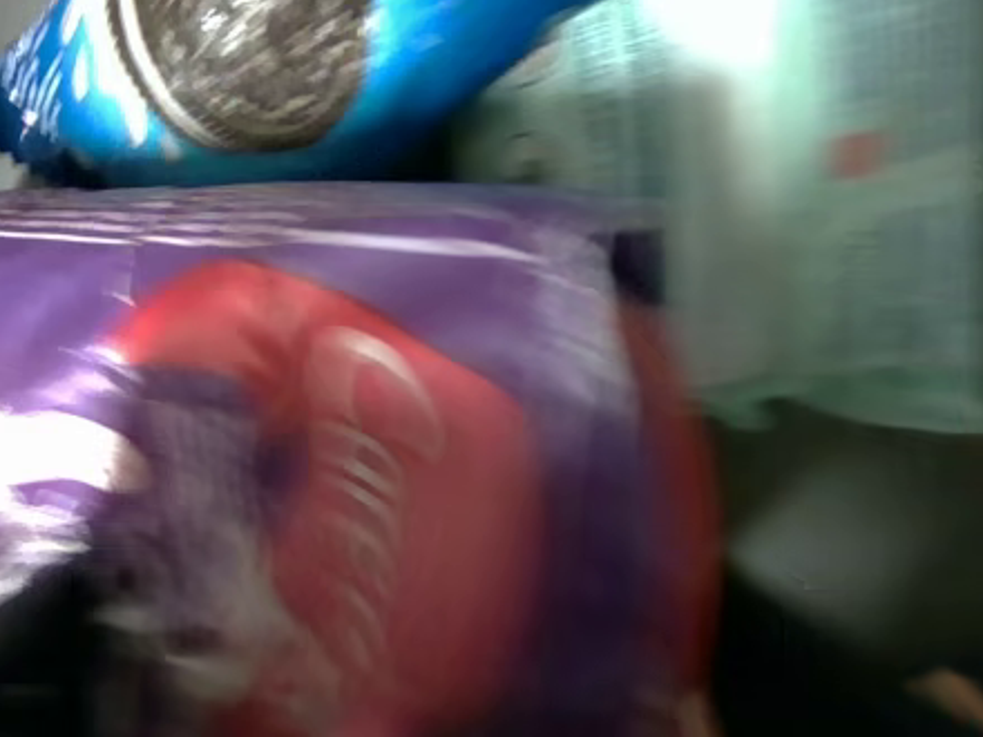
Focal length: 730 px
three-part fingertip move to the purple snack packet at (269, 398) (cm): left: 1.0, up: 3.6 and back: 1.0
